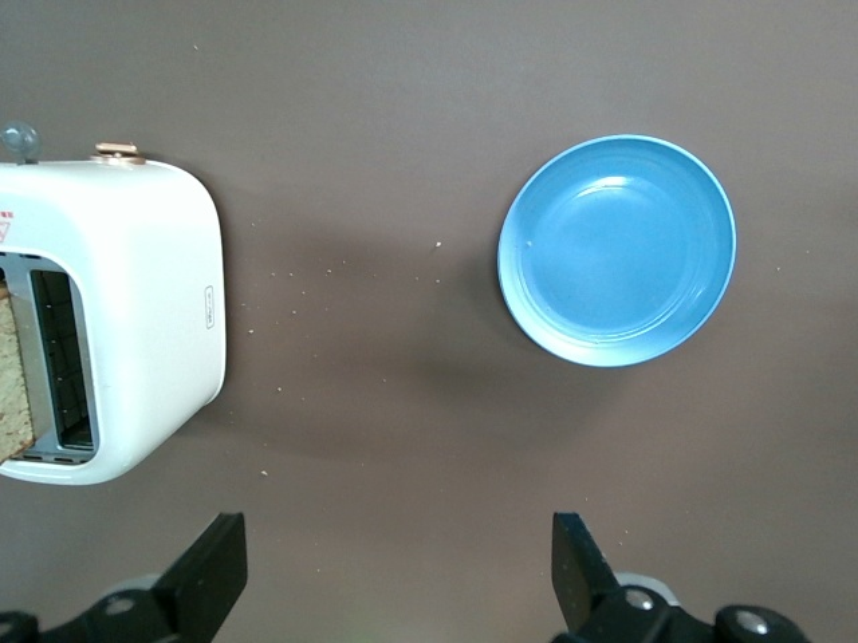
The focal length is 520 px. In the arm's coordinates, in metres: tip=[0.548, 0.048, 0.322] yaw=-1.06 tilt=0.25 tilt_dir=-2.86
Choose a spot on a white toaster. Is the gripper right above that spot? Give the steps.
White toaster: pixel (114, 315)
Going straight down, the gripper lands at: (442, 275)
Gap right in the picture ≈ -0.205 m
Gap up in the picture ≈ 0.015 m, after correcting for the viewing angle (in raw pixels, the point is below the landing spot)
Picture right, in the arm's axes = (cos(yaw), sin(yaw)) = (cos(-1.06), sin(-1.06)) = (0.489, -0.872)
Picture up, in the arm's axes = (-sin(yaw), cos(yaw)) = (0.872, 0.489)
Move = gap right × picture right + gap up × picture up = -0.205 × (0.489, -0.872) + 0.015 × (0.872, 0.489) = (-0.087, 0.186) m
Target = tip + move = (0.548, 0.048) + (-0.087, 0.186) = (0.461, 0.234) m
Distance to move = √((-0.087)² + 0.186²) = 0.205 m
Lined up (within 0.02 m)? 0.205 ≥ 0.02, so no
